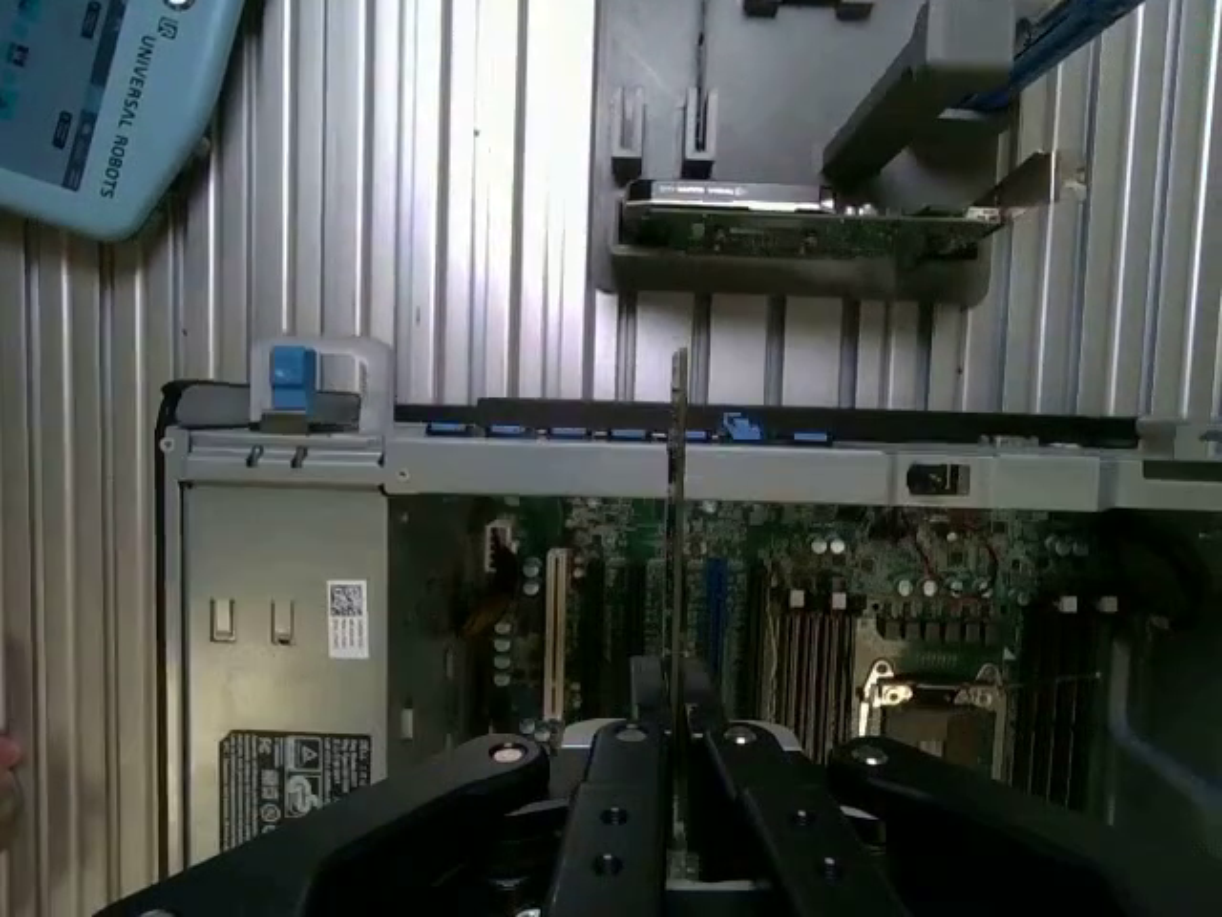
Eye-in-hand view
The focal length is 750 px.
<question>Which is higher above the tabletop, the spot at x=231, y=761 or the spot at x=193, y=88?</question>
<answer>It's the spot at x=231, y=761.</answer>
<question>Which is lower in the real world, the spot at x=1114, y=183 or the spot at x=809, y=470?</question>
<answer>The spot at x=1114, y=183 is lower.</answer>
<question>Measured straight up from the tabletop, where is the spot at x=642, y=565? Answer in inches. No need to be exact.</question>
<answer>It's 1 in up.</answer>
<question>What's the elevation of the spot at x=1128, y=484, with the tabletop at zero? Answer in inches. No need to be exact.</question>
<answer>Its height is 6 in.</answer>
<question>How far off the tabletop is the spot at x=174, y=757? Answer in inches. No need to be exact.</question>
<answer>It's 7 in up.</answer>
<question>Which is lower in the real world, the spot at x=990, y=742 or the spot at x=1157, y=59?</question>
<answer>The spot at x=1157, y=59 is lower.</answer>
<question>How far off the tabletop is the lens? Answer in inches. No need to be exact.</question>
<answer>The camera is at 16 in.</answer>
